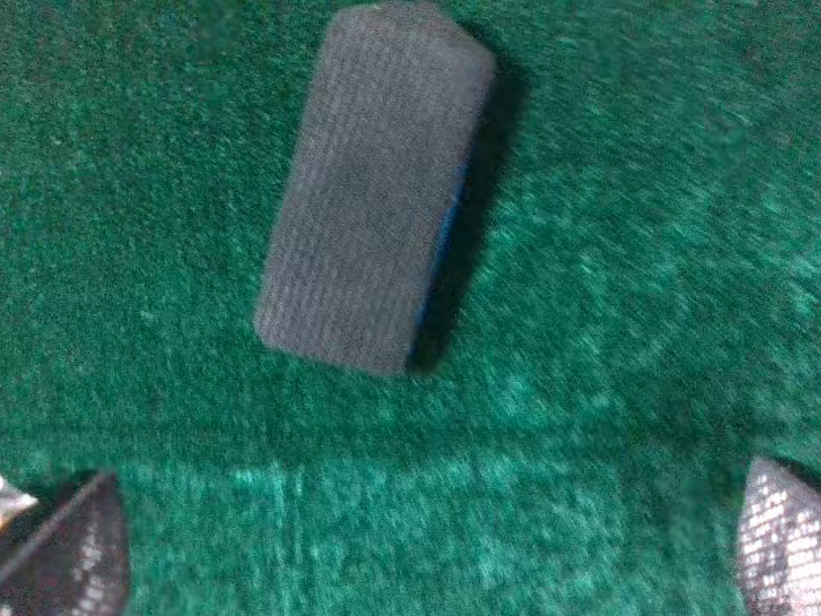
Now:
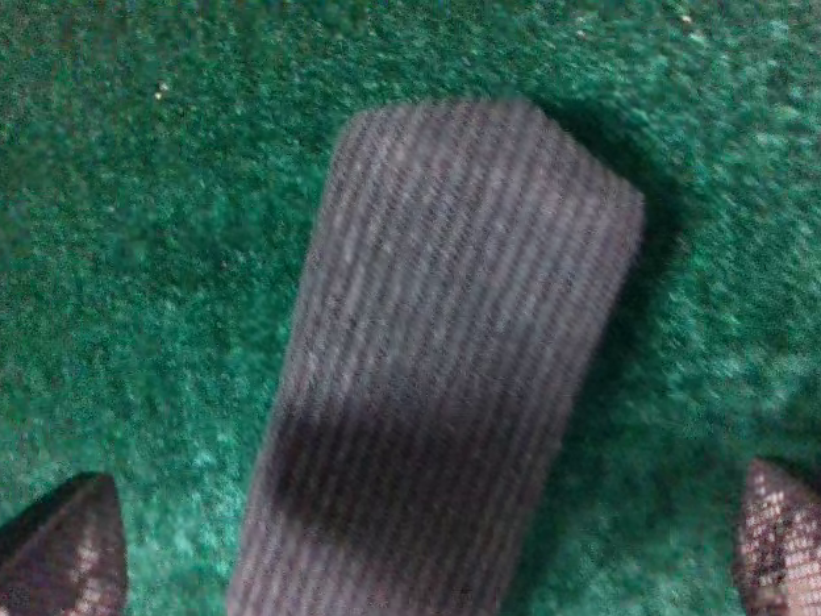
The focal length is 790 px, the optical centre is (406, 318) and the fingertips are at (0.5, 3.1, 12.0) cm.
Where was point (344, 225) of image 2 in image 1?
[330, 65]
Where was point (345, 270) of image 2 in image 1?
[331, 89]
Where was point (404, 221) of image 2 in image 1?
[364, 60]
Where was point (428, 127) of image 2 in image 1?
[377, 12]
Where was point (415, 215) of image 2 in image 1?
[369, 57]
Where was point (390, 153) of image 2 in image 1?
[357, 26]
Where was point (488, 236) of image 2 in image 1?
[408, 68]
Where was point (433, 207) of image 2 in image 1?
[379, 52]
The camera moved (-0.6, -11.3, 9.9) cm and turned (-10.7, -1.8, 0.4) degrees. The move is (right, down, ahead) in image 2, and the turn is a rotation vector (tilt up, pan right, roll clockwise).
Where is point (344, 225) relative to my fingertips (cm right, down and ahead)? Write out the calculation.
Match in image 1: (330, 65)
Lens distortion: small
With the camera's turn undone = (330, 65) rotated by (10.7, 1.8, -0.4) degrees = (347, -109)
Disparity in y = -109 − 225 = -334 px
Pixels from centre = -109 − 318 = -427 px
Depth = (focal length × move down − pixels from centre × move ahead) / disparity = (790 × (-11.3) − (-427) × 9.9) / (-334) = (-8927 − (-4227.3)) / (-334) = -4699.7 / (-334) = 14.1 cm
Right of the camera = (x − centre x) × depth / focal length = (344 − 406) × 14.1 / 790 = -1.1 cm
Down from the camera = (y − centre y) × depth / focal length = (225 − 318) × 14.1 / 790 = -1.7 cm
Offset = (right, down, depth) − fingertips = (-1.1, -1.7, 14.1) − (0.5, 3.1, 12.0) = (-1.6, -4.8, 2.1) cm
Between the fingers? no
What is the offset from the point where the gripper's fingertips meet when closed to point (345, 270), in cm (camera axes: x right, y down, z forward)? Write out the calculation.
Match in image 1: (331, 89)
Lens distortion: small
With the camera's turn undone = (331, 89) rotated by (10.7, 1.8, -0.4) degrees = (349, -81)
Disparity in y = -81 − 270 = -351 px
Pixels from centre = -81 − 318 = -399 px
Depth = (focal length × move down − pixels from centre × move ahead) / disparity = (790 × (-11.3) − (-399) × 9.9) / (-351) = (-8927 − (-3950.1)) / (-351) = -4976.9 / (-351) = 14.2 cm
Right of the camera = (x − centre x) × depth / focal length = (345 − 406) × 14.2 / 790 = -1.1 cm
Down from the camera = (y − centre y) × depth / focal length = (270 − 318) × 14.2 / 790 = -0.9 cm
Offset = (right, down, depth) − fingertips = (-1.1, -0.9, 14.2) − (0.5, 3.1, 12.0) = (-1.6, -4.0, 2.2) cm
Between the fingers? no
